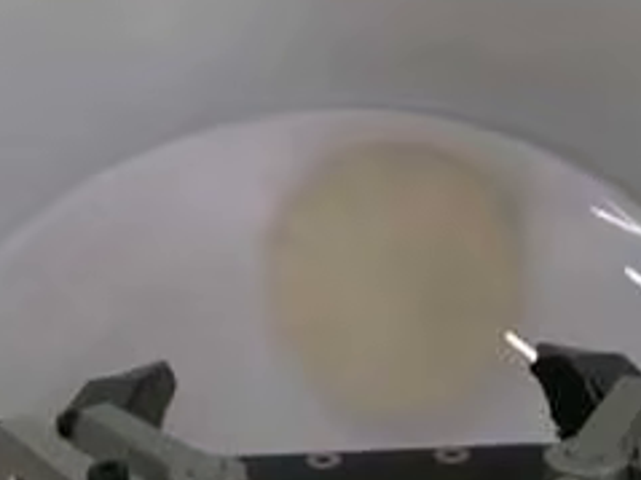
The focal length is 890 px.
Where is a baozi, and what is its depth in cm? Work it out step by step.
Position in the image: (390, 277)
Endpoints: (395, 143), (395, 416)
Size in the image = 416 - 143 = 273 px
Real size ~ 9.1 cm
Distance from the camera = focal length * real size / size in the image = 890 * 9.1 / 273 = 29.7 cm
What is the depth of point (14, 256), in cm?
27.8
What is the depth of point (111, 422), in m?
0.175
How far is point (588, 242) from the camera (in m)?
0.305
